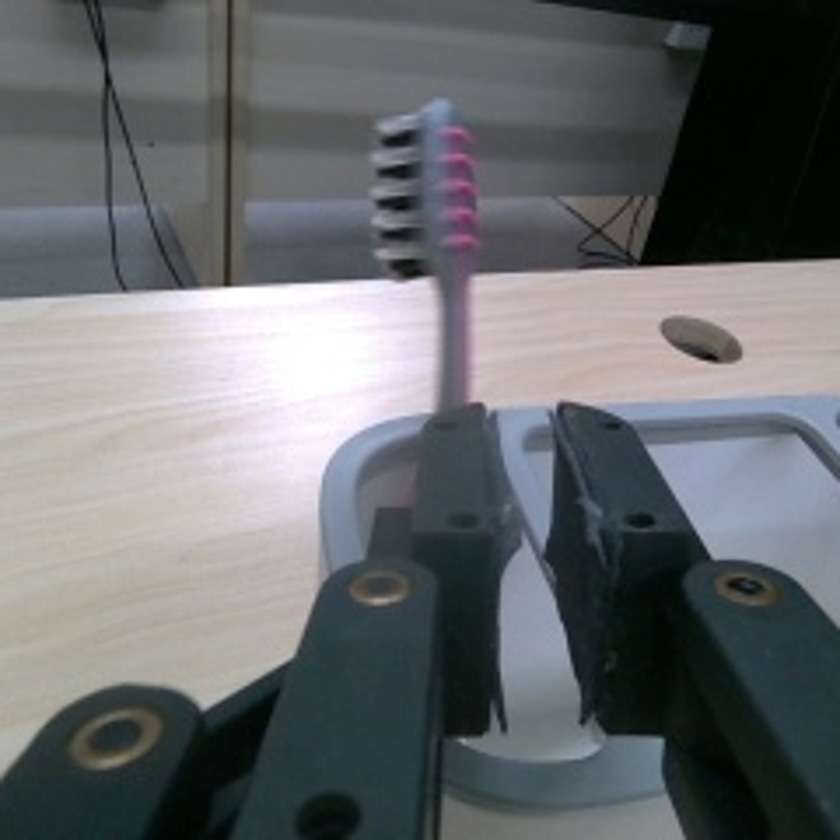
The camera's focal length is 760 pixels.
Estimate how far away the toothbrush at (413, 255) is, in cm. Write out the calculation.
Physical span ≈ 1.9 cm
Edges: (376, 255), (474, 255)
Span in the image = 474 - 376 = 98 px
Depth = focal length * physical span / span in the image = 760 * 1.9 / 98 = 14.7 cm
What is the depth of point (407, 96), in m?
1.46
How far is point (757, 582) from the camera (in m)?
0.07
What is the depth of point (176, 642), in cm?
22.5
